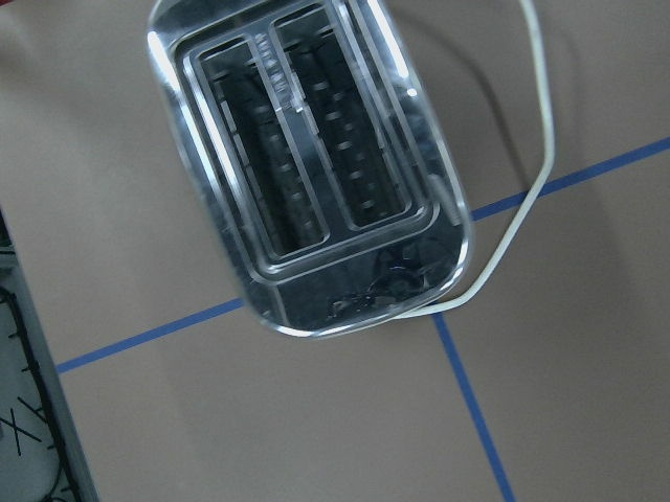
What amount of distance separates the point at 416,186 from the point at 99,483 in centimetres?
45.5

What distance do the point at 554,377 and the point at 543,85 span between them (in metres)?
0.269

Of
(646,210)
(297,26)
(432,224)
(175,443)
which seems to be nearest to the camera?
(432,224)

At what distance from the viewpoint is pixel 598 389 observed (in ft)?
1.434

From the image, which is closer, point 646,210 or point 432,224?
point 432,224

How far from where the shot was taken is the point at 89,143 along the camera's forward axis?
20.29 inches

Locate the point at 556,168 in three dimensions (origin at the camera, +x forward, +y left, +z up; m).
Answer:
(0.447, -0.203, 0.078)

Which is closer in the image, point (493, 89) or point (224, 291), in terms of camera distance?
point (493, 89)

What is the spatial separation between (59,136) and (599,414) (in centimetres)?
60.5

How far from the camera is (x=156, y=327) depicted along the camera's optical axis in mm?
500

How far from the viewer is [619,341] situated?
0.436 m

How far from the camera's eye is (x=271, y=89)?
34.6 cm

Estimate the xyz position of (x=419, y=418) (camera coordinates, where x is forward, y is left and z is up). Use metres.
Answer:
(0.460, -0.080, -0.157)

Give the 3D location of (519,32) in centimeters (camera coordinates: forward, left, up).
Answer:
(45.5, -17.3, 20.7)

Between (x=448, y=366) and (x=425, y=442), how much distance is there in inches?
2.97

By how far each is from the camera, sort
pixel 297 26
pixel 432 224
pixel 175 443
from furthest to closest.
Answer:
pixel 175 443, pixel 297 26, pixel 432 224

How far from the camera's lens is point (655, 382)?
16.95 inches

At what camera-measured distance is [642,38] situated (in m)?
0.440

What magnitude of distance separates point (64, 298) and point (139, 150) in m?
0.177

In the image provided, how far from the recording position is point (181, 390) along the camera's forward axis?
1.623 ft

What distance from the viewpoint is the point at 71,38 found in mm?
523

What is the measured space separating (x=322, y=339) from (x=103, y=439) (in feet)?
0.841

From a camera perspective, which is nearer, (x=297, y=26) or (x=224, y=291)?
(x=297, y=26)
